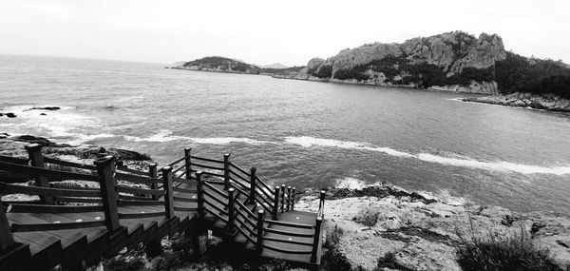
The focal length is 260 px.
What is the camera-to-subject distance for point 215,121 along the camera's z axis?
4234 cm

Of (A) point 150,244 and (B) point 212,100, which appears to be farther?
(B) point 212,100

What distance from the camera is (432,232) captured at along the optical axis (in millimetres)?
10914

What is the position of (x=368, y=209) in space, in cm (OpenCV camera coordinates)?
(423, 377, 1331)

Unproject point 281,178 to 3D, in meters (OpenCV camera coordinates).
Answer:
(-0.29, 3.70, 22.62)

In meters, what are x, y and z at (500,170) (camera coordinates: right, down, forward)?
(22.29, 3.64, 27.08)

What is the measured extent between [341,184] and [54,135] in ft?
110

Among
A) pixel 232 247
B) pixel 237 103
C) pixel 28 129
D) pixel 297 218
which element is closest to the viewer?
pixel 232 247

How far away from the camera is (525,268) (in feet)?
22.1

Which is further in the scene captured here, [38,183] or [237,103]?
[237,103]

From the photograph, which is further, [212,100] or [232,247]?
[212,100]

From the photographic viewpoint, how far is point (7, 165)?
130 inches

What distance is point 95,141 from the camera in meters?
29.4

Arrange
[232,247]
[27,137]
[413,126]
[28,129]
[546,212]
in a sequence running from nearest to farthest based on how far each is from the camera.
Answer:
[232,247], [546,212], [27,137], [28,129], [413,126]

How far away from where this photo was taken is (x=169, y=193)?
6.55 meters

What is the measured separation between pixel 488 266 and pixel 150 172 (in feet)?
31.7

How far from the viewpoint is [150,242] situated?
6.81 metres

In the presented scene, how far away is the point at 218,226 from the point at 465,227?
425 inches

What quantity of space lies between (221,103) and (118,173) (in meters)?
59.2

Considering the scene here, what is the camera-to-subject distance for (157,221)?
6.37m

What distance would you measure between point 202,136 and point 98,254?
2975cm

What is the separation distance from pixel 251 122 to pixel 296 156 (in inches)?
692

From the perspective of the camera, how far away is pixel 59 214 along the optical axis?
538 centimetres
